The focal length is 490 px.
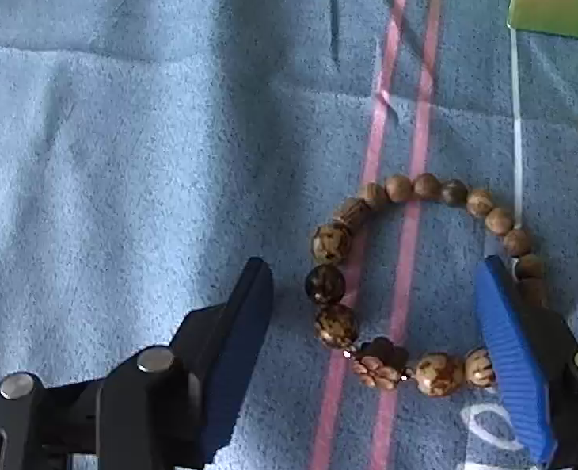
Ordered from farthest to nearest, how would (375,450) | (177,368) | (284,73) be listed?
(284,73) > (375,450) > (177,368)

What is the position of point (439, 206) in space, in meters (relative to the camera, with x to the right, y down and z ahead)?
(0.043, -0.008, 0.135)

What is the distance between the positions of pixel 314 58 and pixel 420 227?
7.6cm

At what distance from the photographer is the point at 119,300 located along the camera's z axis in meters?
0.146

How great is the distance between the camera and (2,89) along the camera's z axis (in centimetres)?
20.4

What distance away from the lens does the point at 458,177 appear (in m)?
0.138

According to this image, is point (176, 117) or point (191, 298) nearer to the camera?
point (191, 298)

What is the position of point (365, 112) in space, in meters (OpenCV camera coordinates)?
(0.025, -0.040, 0.154)

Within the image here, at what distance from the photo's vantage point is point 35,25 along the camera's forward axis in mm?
220

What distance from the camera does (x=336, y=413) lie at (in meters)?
0.119

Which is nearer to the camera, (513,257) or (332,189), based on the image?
(513,257)

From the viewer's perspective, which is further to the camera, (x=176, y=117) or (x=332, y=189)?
(x=176, y=117)

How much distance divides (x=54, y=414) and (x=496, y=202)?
0.124 metres

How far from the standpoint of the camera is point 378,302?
0.129 m

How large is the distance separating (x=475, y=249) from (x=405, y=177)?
29 millimetres

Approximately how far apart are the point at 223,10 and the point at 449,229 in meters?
0.123

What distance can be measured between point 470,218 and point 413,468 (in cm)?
7.1

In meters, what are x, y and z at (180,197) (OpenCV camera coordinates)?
(-0.035, -0.011, 0.154)

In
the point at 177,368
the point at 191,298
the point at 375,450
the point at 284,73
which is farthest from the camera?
the point at 284,73

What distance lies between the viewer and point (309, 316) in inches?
5.16

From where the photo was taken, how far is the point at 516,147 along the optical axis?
0.137 meters

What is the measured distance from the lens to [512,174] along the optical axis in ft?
0.441

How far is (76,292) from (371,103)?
0.384 ft
